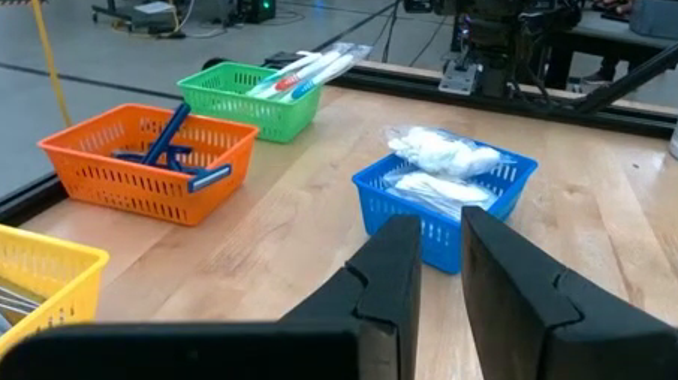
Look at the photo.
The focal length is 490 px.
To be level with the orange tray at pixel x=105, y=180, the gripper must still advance 10 in.
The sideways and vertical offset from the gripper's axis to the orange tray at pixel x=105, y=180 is 10 in to the left and 4 in down.
